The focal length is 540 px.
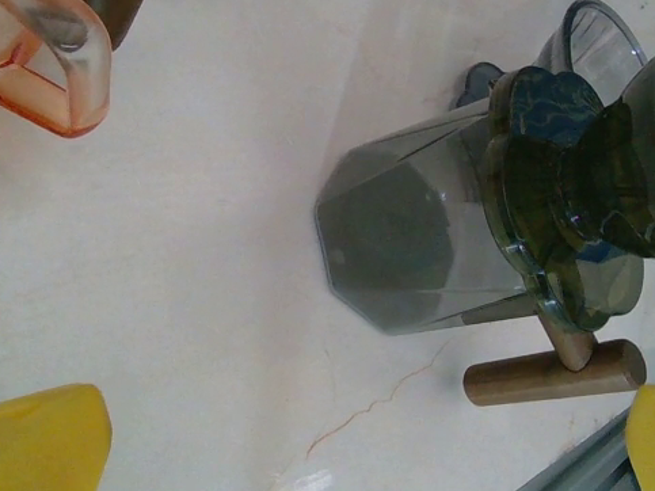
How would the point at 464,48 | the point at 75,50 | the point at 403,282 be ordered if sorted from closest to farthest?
the point at 75,50
the point at 403,282
the point at 464,48

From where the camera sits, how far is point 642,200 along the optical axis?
138mm

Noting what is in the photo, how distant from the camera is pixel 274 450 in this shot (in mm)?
209

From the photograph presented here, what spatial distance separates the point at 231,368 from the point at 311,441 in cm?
4.6

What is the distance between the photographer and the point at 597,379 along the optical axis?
0.204 m

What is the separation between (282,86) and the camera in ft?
0.788

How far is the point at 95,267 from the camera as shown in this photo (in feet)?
0.599

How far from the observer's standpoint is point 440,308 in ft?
0.671

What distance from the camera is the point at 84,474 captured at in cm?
9.3

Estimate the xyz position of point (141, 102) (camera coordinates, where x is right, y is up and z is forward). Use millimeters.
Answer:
(-70, 54, 201)

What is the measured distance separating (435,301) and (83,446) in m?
0.138

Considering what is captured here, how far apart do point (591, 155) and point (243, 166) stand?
133mm

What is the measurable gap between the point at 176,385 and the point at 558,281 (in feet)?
0.436

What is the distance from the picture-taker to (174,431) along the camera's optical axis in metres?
0.189

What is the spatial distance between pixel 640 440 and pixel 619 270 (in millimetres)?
112

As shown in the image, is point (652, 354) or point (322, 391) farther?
point (652, 354)

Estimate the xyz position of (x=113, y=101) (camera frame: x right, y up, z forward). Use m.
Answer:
(-0.078, 0.053, 0.195)

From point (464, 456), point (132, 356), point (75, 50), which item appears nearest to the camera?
point (75, 50)

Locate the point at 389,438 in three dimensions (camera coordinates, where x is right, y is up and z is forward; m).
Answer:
(0.028, -0.086, 0.242)

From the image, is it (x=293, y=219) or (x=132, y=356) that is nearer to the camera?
(x=132, y=356)

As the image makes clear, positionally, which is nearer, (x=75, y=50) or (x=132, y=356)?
(x=75, y=50)

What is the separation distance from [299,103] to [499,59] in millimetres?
180

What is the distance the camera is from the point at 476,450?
0.893 ft
